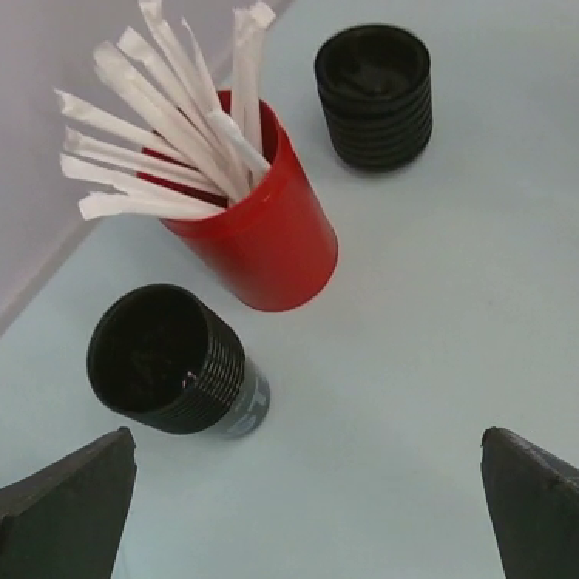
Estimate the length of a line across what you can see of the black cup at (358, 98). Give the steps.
Real size ≈ 8.5 cm
Edge pixels: (319, 100), (429, 95)
Apparent size = √((429 - 319)² + (100 - 95)²) = 110 px
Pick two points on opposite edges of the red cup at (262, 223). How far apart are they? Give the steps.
Real size ≈ 9.8 cm
Edge pixels: (215, 272), (307, 179)
Apparent size = √((307 - 215)² + (272 - 179)²) = 131 px
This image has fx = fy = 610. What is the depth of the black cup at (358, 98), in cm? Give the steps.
Depth = focal length · real size / apparent size = 610 · 8.5 / 110 = 47.1 cm
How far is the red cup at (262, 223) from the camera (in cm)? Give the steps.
Depth = focal length · real size / apparent size = 610 · 9.8 / 131 = 45.6 cm
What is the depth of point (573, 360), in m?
0.446
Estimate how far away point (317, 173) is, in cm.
55.4
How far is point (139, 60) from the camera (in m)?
0.391
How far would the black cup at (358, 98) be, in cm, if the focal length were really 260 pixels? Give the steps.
Depth = focal length · real size / apparent size = 260 · 8.5 / 110 = 20.1 cm
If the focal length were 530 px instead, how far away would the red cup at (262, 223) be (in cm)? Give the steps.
Depth = focal length · real size / apparent size = 530 · 9.8 / 131 = 39.6 cm
